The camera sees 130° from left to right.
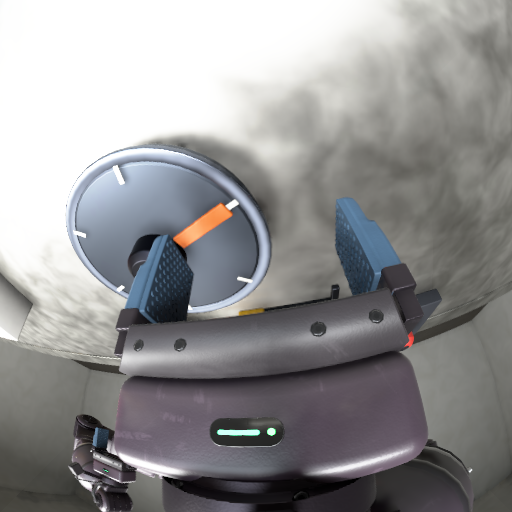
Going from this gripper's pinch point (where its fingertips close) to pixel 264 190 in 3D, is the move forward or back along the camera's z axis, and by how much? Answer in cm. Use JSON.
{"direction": "forward", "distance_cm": 3.7}

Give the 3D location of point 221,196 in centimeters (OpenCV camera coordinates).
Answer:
(-2.2, -3.9, 14.2)

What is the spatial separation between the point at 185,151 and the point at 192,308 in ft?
0.565

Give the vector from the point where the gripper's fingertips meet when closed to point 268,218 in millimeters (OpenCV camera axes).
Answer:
(11, -22, 56)

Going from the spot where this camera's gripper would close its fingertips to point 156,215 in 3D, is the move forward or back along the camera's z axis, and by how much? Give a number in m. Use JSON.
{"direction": "forward", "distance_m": 0.018}

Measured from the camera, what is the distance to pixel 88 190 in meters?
0.127

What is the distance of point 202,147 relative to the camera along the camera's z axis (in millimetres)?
140

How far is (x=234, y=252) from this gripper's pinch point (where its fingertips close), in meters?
0.052

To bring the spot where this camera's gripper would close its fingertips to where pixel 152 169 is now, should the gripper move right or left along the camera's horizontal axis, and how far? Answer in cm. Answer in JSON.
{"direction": "left", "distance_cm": 6.5}

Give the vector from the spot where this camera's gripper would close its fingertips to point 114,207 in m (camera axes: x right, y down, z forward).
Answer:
(-0.104, -0.027, 0.010)

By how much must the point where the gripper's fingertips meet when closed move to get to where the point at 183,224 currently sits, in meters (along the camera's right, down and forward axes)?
(-0.053, -0.014, 0.026)

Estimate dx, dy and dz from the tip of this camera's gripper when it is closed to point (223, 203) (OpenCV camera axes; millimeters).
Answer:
(-21, -26, 15)

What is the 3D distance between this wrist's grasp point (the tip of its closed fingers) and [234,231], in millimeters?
37

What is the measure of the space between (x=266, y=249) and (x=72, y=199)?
0.160 metres

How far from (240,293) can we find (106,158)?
166 mm

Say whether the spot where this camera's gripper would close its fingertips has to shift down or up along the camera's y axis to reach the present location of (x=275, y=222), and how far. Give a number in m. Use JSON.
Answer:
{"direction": "up", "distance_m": 0.019}

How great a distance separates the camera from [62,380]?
2.879 meters

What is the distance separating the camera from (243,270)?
196 millimetres

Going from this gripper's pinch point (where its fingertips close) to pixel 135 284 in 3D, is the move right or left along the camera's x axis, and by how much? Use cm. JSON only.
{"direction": "left", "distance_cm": 5.9}

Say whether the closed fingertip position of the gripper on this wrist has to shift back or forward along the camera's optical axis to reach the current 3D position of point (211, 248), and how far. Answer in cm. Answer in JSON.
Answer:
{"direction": "forward", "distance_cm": 4.4}
